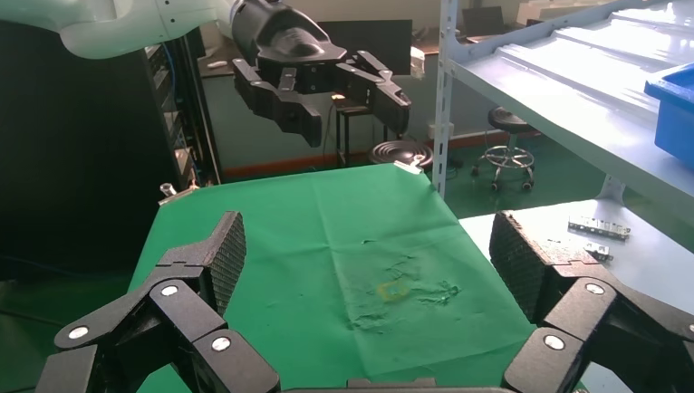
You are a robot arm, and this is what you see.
- What's the camera's distance to pixel column 136, row 199? Give it in m. Digits only.
= 1.65
- Find the distance between pixel column 134, row 193 and the camera. Give it in m. Digits only.
= 1.64
- From where this photo was taken, how far away is pixel column 64, row 301? Give it in m. Digits only.
= 1.70
